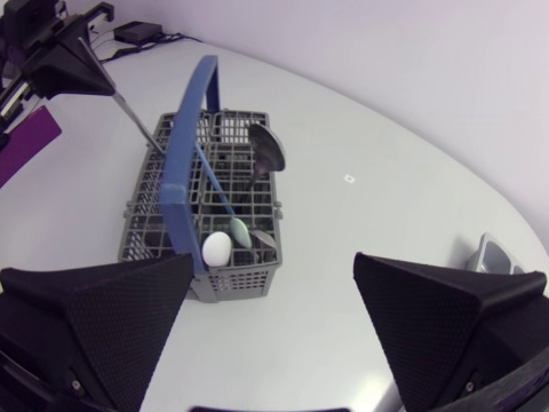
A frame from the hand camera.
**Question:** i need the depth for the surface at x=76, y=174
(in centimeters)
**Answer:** 39.0cm

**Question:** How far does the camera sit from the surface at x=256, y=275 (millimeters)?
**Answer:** 237mm

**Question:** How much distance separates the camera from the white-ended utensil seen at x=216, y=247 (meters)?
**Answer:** 0.196m

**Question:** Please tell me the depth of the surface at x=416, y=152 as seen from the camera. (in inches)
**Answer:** 20.3in

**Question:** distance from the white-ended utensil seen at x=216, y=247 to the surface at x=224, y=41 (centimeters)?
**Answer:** 78.8cm

